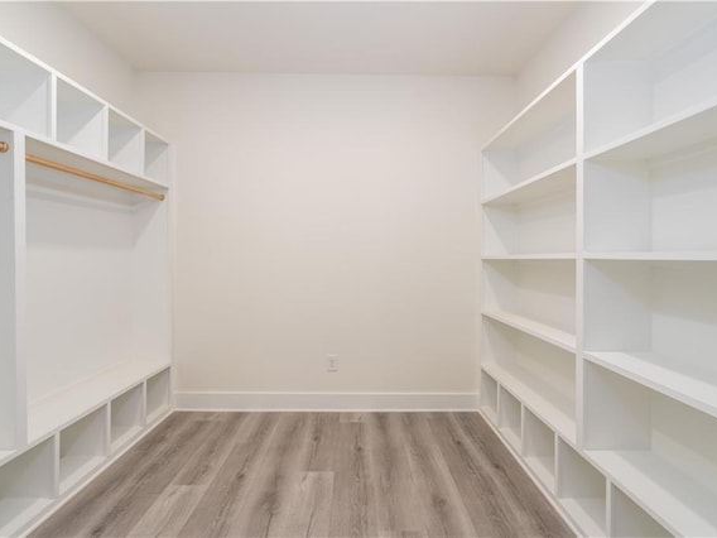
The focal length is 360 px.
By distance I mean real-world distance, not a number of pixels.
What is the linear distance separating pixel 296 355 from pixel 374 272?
89 cm

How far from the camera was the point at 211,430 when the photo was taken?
7.99ft

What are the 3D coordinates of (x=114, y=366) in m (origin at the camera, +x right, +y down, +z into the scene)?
(-1.70, 0.68, 2.48)

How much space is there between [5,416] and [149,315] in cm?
129

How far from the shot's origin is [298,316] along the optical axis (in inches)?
109

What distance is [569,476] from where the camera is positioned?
1.67m

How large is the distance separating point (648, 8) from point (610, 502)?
174cm

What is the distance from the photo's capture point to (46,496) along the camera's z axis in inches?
63.9

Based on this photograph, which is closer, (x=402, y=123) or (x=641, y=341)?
(x=641, y=341)

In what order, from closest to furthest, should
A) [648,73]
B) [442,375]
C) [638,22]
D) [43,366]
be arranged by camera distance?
[638,22] < [648,73] < [43,366] < [442,375]

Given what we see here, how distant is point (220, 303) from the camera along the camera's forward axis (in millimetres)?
2766

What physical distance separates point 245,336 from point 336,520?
1550 millimetres

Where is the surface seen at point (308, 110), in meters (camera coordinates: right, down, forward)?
(-0.38, -1.23, 2.75)

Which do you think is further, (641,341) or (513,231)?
(513,231)

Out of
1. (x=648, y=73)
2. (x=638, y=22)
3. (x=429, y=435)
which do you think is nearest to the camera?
(x=638, y=22)

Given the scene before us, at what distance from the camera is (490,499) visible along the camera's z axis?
171cm

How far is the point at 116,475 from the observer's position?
191cm

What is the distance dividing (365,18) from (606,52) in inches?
52.6

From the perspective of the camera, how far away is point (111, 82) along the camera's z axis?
2.47m

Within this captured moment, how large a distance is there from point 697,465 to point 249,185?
289cm

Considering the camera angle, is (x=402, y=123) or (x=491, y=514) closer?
(x=491, y=514)

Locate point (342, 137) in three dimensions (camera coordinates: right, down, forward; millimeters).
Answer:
(-121, -1022, 2750)

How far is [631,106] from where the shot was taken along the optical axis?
146 centimetres
